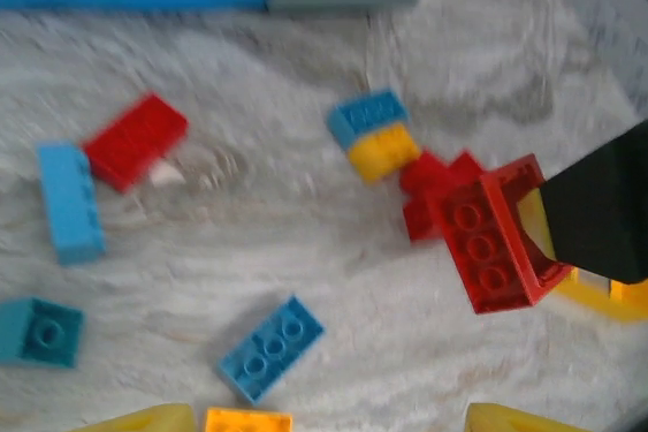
**Question:** Which object has less sideways clearance from the picture's right border, the blue brick at x=265, y=356 or the blue cube at x=375, y=111?
**Answer:** the blue cube

**Question:** If the blue brick at x=265, y=356 stays put and the blue cube at x=375, y=111 is nudged so they touch, which way is the blue cube at x=375, y=111 nudged, right or left, as the camera sees it?
**Answer:** left

